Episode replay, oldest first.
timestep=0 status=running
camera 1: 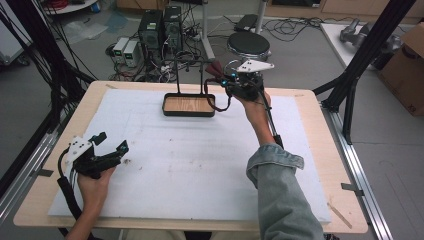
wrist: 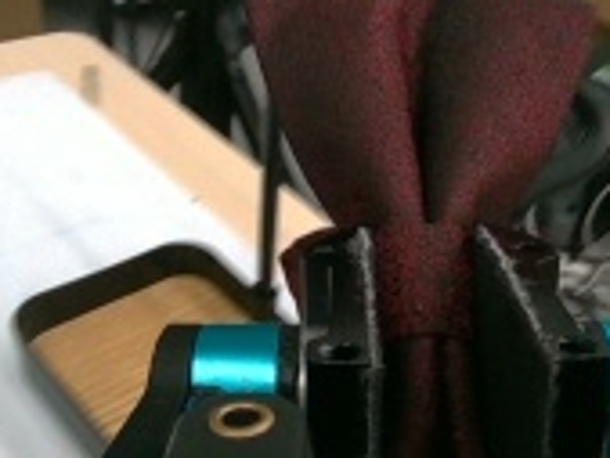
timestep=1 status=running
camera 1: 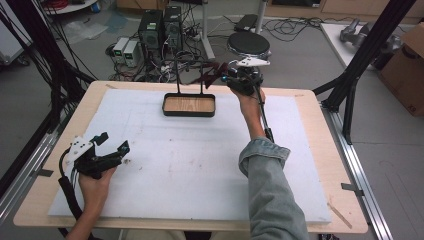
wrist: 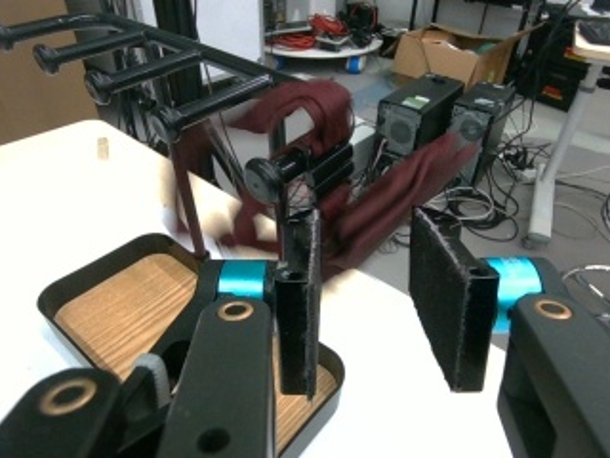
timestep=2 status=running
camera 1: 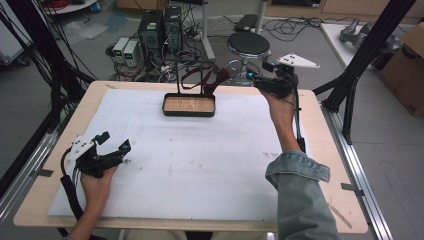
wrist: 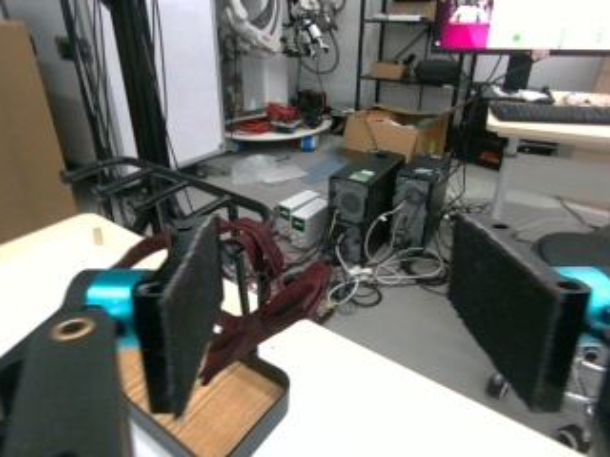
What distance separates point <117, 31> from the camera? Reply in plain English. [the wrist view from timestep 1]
The z-distance from the camera to point <117, 31> is 227 millimetres.
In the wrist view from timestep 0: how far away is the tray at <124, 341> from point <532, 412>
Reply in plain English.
The tray at <124, 341> lies at a distance from point <532, 412> of about 300 millimetres.
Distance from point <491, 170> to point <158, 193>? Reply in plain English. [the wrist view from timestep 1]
Taking depth into account, point <158, 193> and point <491, 170> are 1619 millimetres apart.
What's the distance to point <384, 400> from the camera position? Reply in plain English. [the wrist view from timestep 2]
The depth of point <384, 400> is 370 millimetres.
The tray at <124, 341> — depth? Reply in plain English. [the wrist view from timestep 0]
In camera coordinates, the tray at <124, 341> has a depth of 357 millimetres.
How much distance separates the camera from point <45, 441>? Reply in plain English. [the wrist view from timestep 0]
Measured from the camera, point <45, 441> is 321 millimetres away.
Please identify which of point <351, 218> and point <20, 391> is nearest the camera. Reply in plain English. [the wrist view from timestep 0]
Between point <20, 391> and point <351, 218>, the nearer to the camera turns out to be point <351, 218>.
